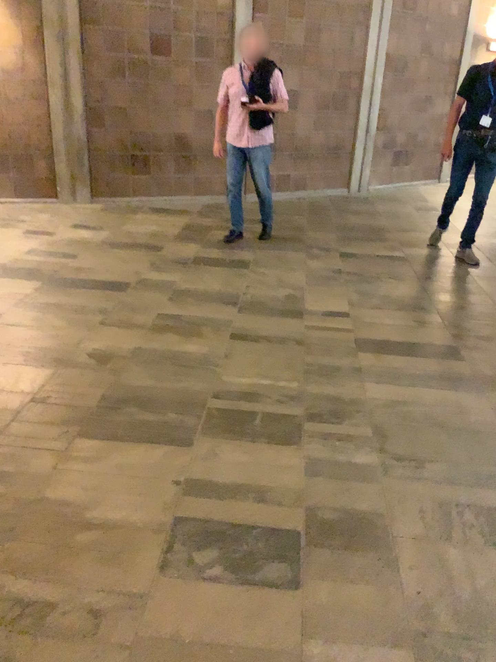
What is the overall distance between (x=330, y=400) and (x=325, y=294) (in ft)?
4.81

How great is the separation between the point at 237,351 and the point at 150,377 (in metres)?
0.56

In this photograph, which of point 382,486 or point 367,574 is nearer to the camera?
point 367,574

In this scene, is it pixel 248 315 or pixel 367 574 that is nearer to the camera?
pixel 367 574

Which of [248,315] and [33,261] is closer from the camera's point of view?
[248,315]

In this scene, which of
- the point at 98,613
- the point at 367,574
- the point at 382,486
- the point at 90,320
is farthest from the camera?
the point at 90,320

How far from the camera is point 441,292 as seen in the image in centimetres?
418

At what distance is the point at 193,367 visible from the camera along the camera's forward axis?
9.62 feet

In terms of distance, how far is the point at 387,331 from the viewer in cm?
347

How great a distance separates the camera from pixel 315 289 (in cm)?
410

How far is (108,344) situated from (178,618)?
1.84 meters

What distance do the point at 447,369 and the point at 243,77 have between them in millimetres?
3127

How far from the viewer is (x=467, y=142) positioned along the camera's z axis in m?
4.72

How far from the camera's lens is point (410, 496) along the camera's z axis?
207 centimetres

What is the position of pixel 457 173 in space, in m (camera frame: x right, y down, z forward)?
(1.86, -1.33, 4.86)

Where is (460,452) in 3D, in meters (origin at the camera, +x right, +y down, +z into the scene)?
(0.90, 0.54, 2.32)

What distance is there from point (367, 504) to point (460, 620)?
0.51 m

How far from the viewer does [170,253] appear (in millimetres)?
4754

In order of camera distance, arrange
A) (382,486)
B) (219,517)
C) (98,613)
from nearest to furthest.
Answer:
(98,613)
(219,517)
(382,486)

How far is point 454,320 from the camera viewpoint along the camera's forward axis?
368 centimetres

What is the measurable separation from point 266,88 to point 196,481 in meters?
3.71

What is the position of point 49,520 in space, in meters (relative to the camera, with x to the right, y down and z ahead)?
(-0.68, 0.67, 1.88)

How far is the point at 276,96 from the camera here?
4742mm
